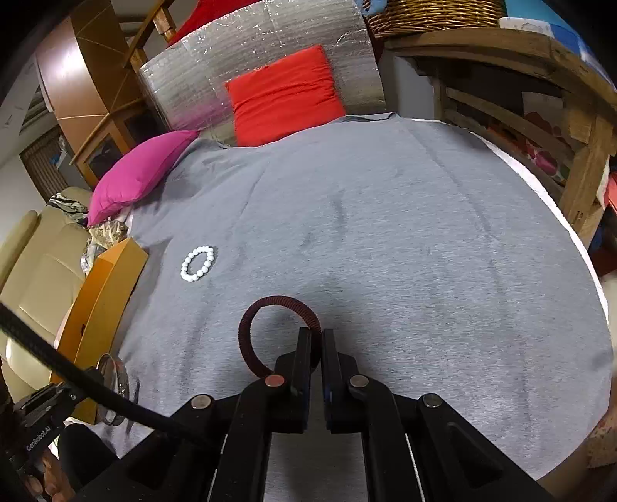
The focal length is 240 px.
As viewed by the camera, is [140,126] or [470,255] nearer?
[470,255]

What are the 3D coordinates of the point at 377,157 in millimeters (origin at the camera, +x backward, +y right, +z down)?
(-368, 114, -200)

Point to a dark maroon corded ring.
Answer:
[276, 302]

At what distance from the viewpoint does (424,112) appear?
2.576 ft

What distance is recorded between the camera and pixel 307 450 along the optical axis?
0.145m

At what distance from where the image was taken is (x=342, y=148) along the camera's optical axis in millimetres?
433

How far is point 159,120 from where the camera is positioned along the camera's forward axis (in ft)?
2.531

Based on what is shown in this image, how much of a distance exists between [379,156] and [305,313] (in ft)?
1.146

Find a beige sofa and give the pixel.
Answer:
(35, 270)

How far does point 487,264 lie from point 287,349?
212 millimetres

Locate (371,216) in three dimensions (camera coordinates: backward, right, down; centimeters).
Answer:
(-27.8, 7.3, -6.8)

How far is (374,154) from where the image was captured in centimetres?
37.7

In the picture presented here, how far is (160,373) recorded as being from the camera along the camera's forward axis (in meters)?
0.225

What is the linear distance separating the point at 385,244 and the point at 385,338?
106 mm

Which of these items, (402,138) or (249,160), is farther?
(249,160)

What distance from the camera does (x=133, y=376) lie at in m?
0.235

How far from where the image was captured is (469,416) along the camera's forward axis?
0.122m

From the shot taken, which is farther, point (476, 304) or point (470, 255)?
point (470, 255)

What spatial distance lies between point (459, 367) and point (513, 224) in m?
0.195
